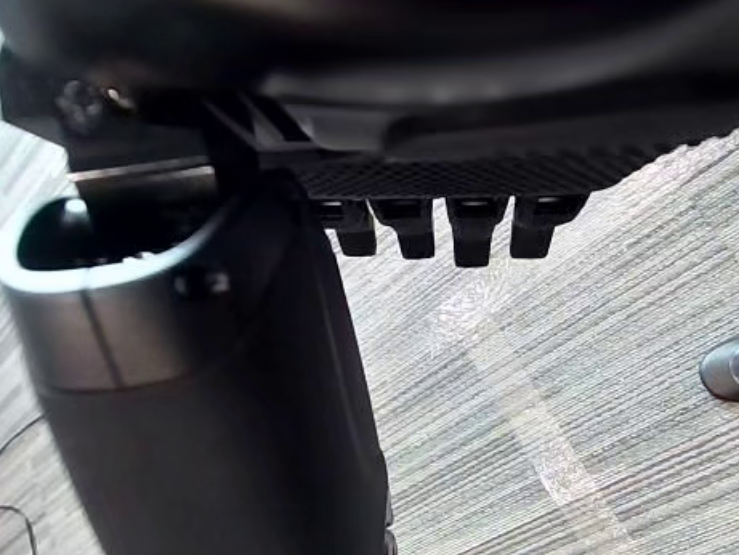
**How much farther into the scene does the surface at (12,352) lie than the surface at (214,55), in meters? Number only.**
1.161

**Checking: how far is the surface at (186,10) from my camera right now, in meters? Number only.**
0.040

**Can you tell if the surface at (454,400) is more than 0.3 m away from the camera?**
Yes

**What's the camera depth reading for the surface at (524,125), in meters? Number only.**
0.049

